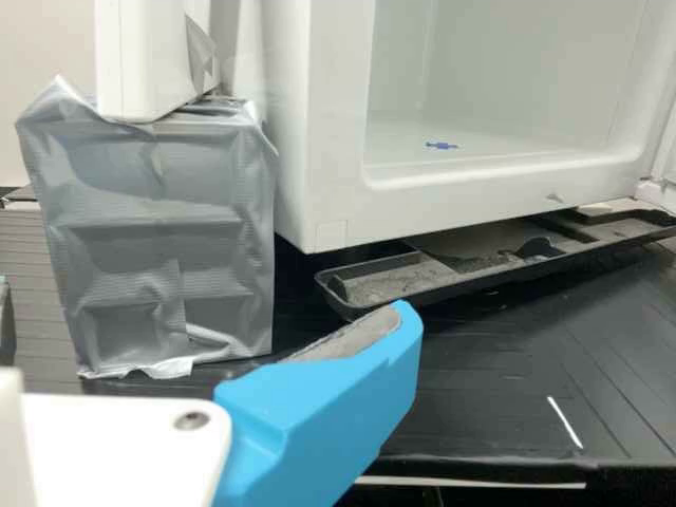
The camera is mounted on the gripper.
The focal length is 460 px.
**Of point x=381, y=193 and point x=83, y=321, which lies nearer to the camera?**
point x=83, y=321

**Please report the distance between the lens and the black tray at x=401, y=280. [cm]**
26.5 centimeters

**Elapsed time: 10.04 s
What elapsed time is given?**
The elapsed time given is 10.04 s.

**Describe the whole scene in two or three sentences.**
A white, box-like appliance with an open interior stands over a dark, grooved surface, with a shallow black tray sticking out from under it. To the left is a block wrapped in grey tape. A bright blue gripper finger with a grey pad reaches in from the bottom of the view, attached to a white part.

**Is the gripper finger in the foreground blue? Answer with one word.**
Yes

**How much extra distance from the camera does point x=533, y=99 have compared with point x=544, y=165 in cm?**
12.3 centimeters

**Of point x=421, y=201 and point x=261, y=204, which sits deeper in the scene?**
point x=421, y=201

